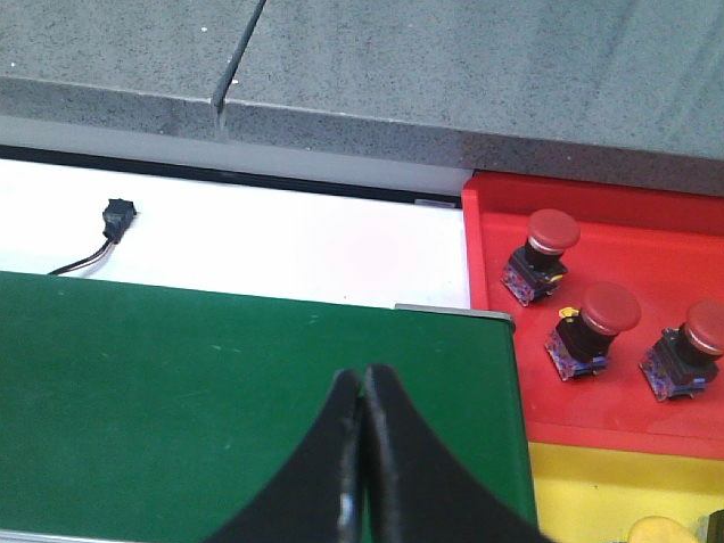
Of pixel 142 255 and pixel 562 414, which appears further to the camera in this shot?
pixel 142 255

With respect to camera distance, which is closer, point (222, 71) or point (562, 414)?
point (562, 414)

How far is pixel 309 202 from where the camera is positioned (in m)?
0.522

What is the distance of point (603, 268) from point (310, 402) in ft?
0.994

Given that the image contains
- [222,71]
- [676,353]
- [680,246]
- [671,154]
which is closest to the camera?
[676,353]

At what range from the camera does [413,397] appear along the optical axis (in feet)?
1.061

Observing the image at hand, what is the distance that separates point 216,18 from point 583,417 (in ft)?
1.564

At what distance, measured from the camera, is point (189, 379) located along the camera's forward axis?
321 mm

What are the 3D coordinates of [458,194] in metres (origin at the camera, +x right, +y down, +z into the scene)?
(0.091, -0.073, 0.523)

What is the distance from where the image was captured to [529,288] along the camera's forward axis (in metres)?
0.436

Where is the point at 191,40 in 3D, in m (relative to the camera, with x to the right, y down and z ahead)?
(-0.155, -0.211, 0.508)

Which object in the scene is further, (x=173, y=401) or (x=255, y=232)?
(x=255, y=232)

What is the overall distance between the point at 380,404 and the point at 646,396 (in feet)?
1.241

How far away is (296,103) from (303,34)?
0.114 metres

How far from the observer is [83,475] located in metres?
0.285

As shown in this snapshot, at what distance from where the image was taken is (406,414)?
9.2cm

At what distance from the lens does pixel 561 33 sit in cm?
57.1

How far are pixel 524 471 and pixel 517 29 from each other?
0.453 m

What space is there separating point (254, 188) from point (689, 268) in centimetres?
39.9

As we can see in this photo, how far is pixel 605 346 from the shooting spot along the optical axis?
1.254ft

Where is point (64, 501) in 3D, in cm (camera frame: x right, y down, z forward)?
(-14.5, 11.2, 27.7)

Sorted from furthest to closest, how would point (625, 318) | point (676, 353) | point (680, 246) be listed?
point (680, 246)
point (676, 353)
point (625, 318)

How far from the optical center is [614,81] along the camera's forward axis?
0.514 metres
